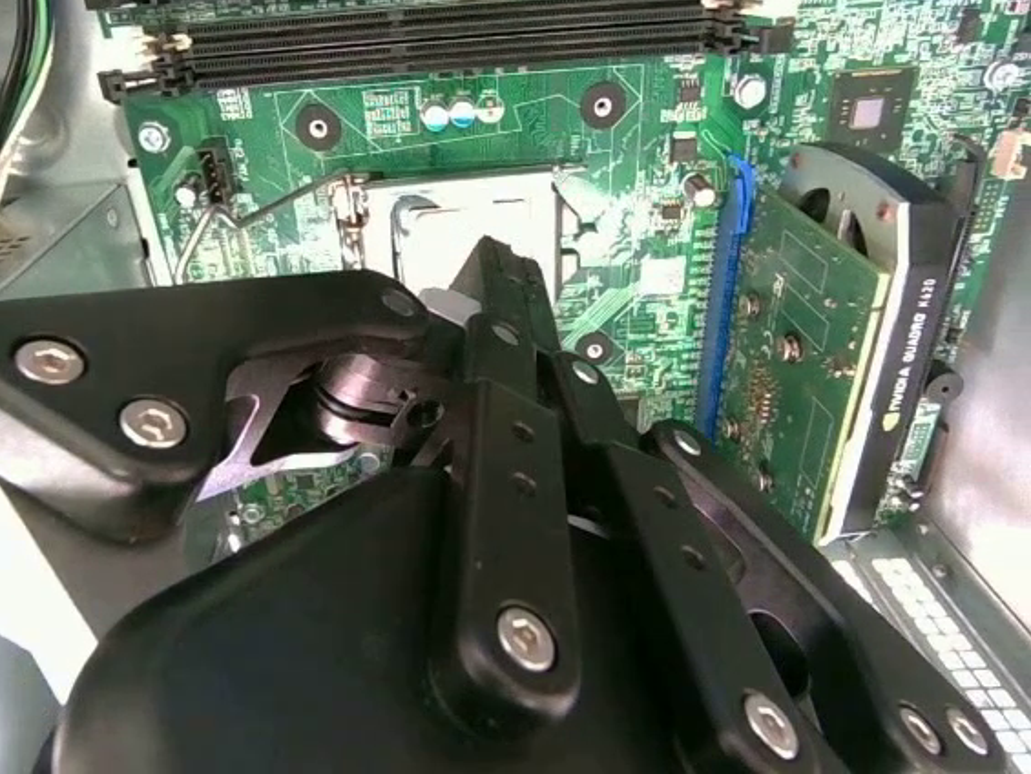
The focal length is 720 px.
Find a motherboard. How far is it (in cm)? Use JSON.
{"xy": [358, 81], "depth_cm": 18.6}
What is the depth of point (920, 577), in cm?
25.1
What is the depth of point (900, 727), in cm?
7.7
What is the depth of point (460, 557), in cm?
7.0
